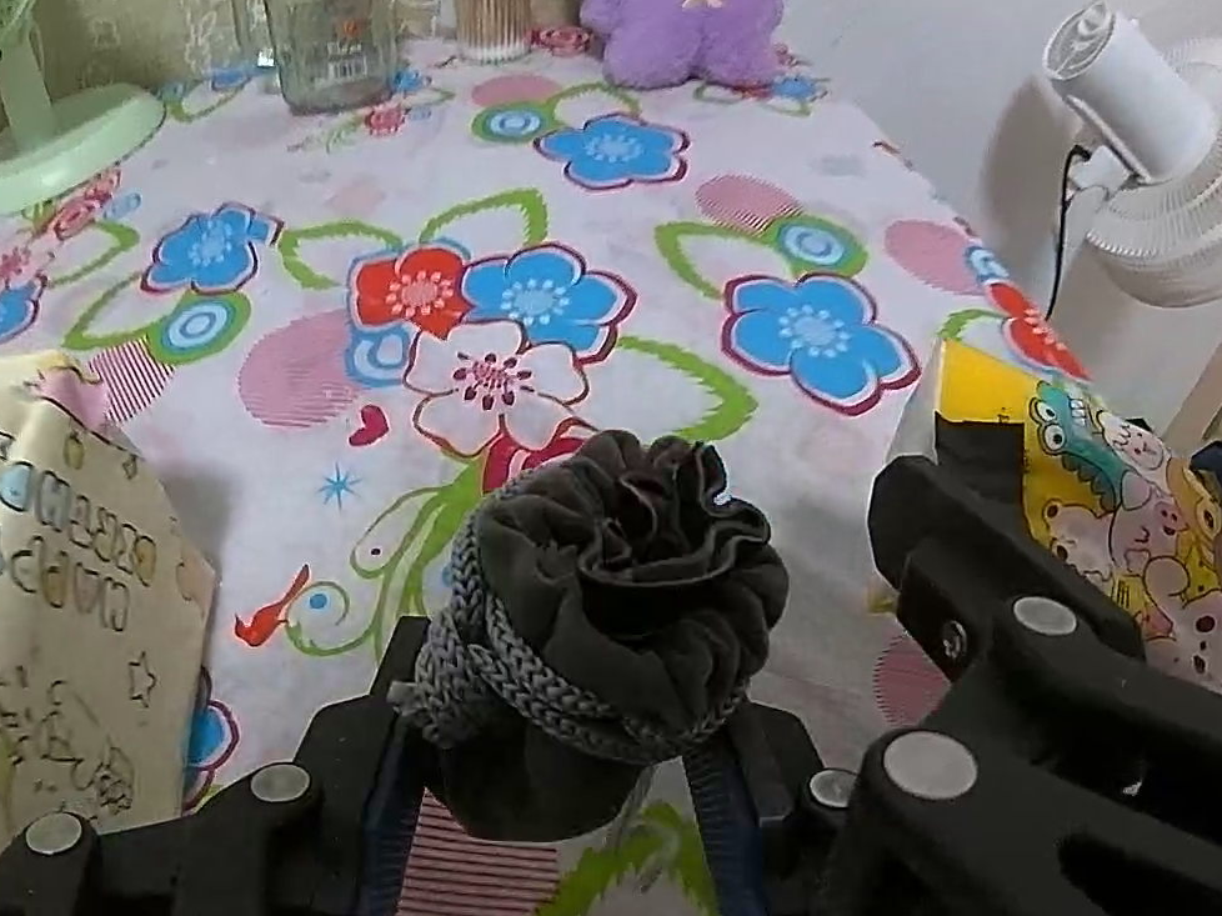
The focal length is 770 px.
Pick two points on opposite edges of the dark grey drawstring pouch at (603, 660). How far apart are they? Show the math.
True size ≈ 3.7 cm
Edge pixels: (478, 507), (681, 756)
Size in the image = √((681 - 478)² + (756 - 507)²) = 321 px
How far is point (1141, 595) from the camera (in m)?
0.10
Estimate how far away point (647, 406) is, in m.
0.27
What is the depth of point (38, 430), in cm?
13.5
